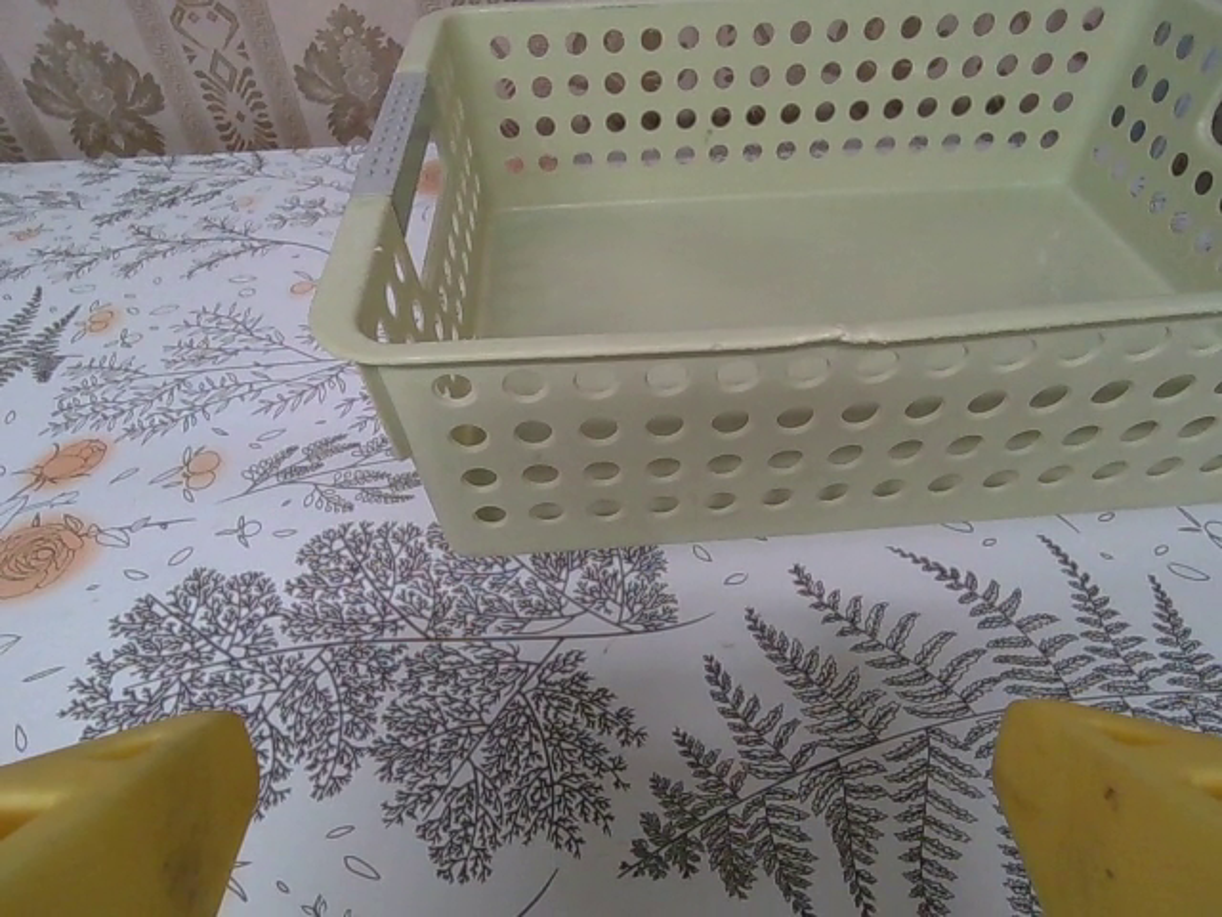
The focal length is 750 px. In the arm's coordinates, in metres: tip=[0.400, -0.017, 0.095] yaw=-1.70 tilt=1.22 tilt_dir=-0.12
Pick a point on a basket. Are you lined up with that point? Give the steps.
Basket: at (802, 430)
Spot straight below the gripper: (637, 912)
Offset right in the picture ~ 0.042 m
Offset up in the picture ~ 0.086 m
Picture right, in the arm's axes = (cos(yaw), sin(yaw)) = (cos(-1.70), sin(-1.70)) = (-0.129, -0.992)
Picture up, in the arm's axes = (-sin(yaw), cos(yaw)) = (0.992, -0.129)
Move = offset right * picture right + offset up * picture up = 0.042 * (-0.129, -0.992) + 0.086 * (0.992, -0.129) = (0.080, -0.053) m
New position = tip + move = (0.400, -0.017) + (0.080, -0.053) = (0.480, -0.070) m
Length of the move = sqrt(0.080**2 + (-0.053)**2) = 0.096 m
Lined up (within 0.02 m)? 0.096 >= 0.02, so no
